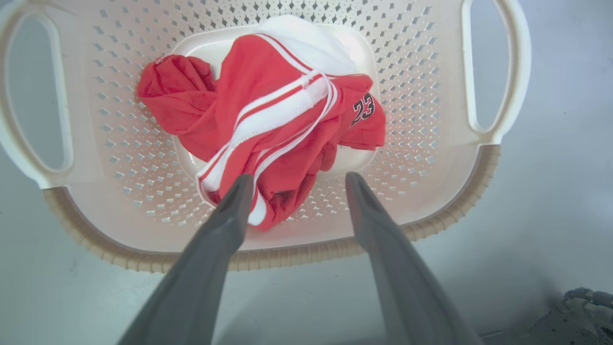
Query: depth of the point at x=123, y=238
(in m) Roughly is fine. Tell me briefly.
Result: 0.15 metres, roughly.
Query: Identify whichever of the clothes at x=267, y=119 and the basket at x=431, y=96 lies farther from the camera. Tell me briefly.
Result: The more distant is the basket.
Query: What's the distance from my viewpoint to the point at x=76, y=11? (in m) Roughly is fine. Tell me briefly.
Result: I'd say 0.16 metres.
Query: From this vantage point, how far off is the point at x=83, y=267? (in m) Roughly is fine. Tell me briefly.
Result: About 0.32 metres from the camera.
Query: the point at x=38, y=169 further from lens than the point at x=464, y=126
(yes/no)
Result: no
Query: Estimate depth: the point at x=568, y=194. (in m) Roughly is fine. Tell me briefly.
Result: Estimated at 0.36 metres.
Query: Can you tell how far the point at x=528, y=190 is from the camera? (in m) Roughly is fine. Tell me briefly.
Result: Its depth is about 0.35 metres.
